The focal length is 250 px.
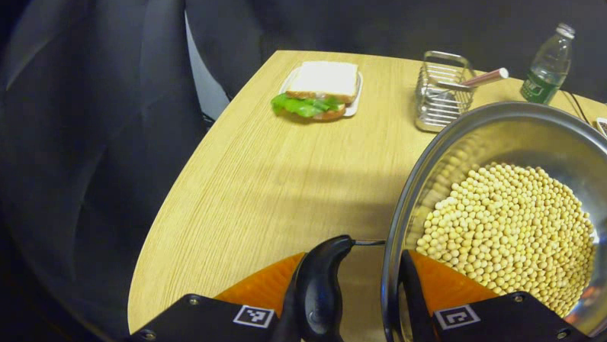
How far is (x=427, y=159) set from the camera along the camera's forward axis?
123mm

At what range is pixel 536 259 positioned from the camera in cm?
10.8

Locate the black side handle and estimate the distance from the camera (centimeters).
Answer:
[322, 298], 9.4 centimeters

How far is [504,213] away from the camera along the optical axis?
0.139m

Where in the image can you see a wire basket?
[440, 91]

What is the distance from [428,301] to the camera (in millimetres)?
74

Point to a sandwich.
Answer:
[318,91]

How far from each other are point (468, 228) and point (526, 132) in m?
0.104

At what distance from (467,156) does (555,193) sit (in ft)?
0.357

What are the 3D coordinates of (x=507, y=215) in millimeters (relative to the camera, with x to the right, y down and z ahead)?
(153, 48, 138)

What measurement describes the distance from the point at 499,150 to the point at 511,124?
32mm

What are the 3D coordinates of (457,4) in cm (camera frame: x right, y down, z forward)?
(31.0, -39.3, 31.9)

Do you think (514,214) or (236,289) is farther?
(514,214)

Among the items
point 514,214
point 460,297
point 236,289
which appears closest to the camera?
point 460,297

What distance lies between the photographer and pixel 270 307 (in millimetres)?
83

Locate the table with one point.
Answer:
[261,180]

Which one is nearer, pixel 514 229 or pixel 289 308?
pixel 289 308

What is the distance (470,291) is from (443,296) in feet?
0.040

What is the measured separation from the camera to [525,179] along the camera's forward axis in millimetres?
147

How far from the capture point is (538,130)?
0.128 metres

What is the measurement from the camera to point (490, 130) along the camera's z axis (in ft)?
0.457
